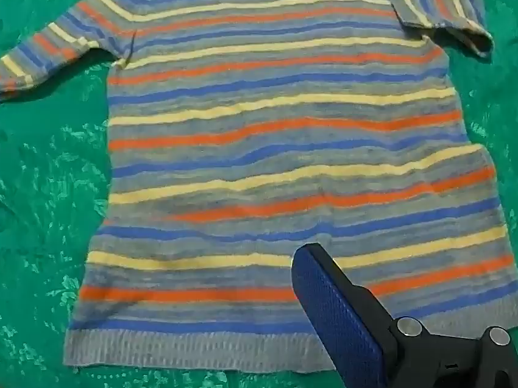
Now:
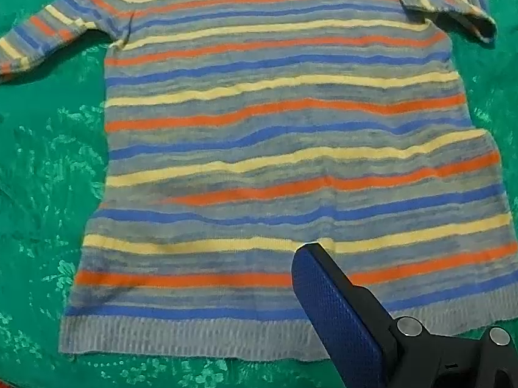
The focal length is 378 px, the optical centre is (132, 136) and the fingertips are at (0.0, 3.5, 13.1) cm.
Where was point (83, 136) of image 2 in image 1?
[86, 154]
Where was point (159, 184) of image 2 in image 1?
[161, 201]
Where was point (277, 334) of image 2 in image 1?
[275, 347]
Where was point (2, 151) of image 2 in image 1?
[7, 168]
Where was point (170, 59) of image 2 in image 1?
[171, 79]
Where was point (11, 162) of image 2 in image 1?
[16, 179]
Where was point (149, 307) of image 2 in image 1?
[151, 322]
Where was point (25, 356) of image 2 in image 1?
[30, 368]
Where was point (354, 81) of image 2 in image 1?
[352, 99]
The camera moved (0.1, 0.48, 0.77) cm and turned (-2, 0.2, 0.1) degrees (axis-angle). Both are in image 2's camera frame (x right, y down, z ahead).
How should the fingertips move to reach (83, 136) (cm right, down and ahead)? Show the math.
Same point in image 1: (86, 154)
Lens distortion: small
With the camera's turn undone = (86, 154) rotated by (2, -0.2, -0.1) degrees = (85, 141)
Shift in y = 141 - 136 = 5 px, too small to triangulate
Depth ≈ 33.5 cm
Right of the camera = (x - centre x) × depth / focal length = (83 - 132) × 33.5 / 378 = -4.3 cm
Down from the camera = (y - centre y) × depth / focal length = (136 - 136) × 33.5 / 378 = 0.0 cm
Offset = (right, down, depth) - fingertips = (-4.3, 0.0, 33.5) - (0.0, 3.5, 13.1) = (-4.3, -3.5, 20.4) cm
Would closing now pinch that exact spot? no
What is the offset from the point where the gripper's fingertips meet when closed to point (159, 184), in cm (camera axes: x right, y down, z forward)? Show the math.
Same point in image 1: (161, 201)
Lens distortion: small
With the camera's turn undone = (161, 201) rotated by (2, -0.2, -0.1) degrees = (160, 187)
Shift in y = 187 - 184 = 3 px, too small to triangulate
Depth ≈ 29.0 cm
Right of the camera = (x - centre x) × depth / focal length = (159 - 132) × 29.0 / 378 = 2.1 cm
Down from the camera = (y - centre y) × depth / focal length = (184 - 136) × 29.0 / 378 = 3.7 cm
Offset = (right, down, depth) - fingertips = (2.1, 3.7, 29.0) - (0.0, 3.5, 13.1) = (2.1, 0.2, 15.9) cm
Would closing now pinch that exact spot? no
